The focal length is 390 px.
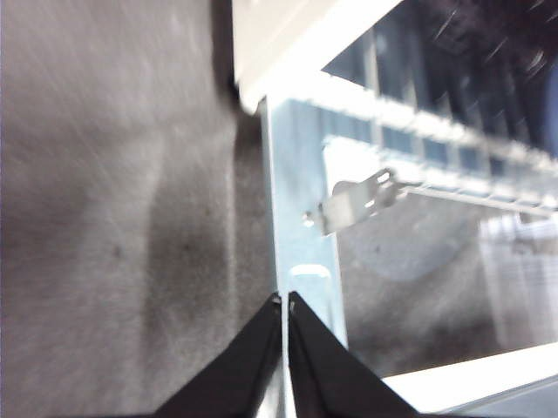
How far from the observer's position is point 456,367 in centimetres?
19.6

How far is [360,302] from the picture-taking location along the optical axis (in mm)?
221

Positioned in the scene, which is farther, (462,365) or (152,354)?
(462,365)

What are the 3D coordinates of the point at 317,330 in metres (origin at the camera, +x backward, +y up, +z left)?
(-0.092, -0.028, -0.008)

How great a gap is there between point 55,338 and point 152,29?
14.5 centimetres

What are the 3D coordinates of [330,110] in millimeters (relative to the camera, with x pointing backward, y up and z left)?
(-200, 50, -22)

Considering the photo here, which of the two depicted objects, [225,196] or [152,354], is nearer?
[152,354]

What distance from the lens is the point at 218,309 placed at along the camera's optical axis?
17.5 cm

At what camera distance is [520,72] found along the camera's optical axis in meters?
0.352

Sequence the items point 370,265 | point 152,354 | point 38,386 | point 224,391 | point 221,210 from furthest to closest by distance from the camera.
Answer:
point 370,265 > point 221,210 > point 152,354 > point 38,386 > point 224,391

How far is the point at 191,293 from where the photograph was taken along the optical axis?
170 millimetres

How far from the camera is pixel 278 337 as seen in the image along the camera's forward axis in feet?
0.321

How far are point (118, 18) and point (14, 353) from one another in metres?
0.148

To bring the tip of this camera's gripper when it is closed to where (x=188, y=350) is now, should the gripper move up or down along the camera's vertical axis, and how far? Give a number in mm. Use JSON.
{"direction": "down", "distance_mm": 31}

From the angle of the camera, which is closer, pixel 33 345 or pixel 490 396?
pixel 33 345

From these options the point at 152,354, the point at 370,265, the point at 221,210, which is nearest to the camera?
the point at 152,354

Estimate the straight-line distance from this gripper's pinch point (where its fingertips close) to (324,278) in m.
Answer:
0.032

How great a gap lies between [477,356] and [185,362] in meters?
0.200

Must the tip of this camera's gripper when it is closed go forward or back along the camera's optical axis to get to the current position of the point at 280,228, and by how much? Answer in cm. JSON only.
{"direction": "forward", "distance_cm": 2.3}

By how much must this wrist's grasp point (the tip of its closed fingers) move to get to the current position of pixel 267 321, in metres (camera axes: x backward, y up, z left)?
(0.035, -0.001, 0.004)

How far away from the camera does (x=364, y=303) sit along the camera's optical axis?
8.75 inches

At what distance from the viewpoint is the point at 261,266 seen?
0.632 ft

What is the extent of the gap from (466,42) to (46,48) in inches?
11.50

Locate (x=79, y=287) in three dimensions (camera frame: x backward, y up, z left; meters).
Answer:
(-0.148, -0.029, 0.076)

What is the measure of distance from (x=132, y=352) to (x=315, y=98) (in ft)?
0.455

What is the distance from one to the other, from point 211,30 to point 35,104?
99 mm

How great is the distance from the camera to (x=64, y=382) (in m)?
0.137
